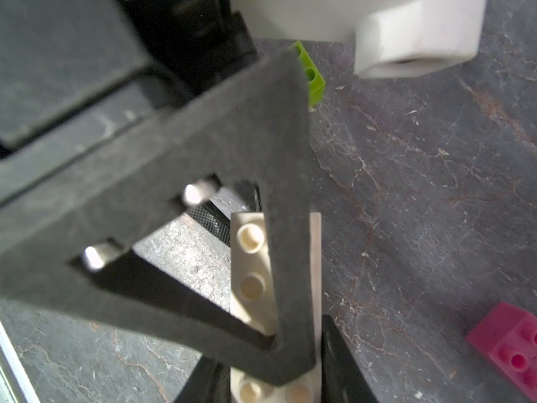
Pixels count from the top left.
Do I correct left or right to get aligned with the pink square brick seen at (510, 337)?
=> Right
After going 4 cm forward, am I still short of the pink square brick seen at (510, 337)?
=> No
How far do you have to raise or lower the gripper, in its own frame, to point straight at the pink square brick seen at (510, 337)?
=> Down by 3.0 cm
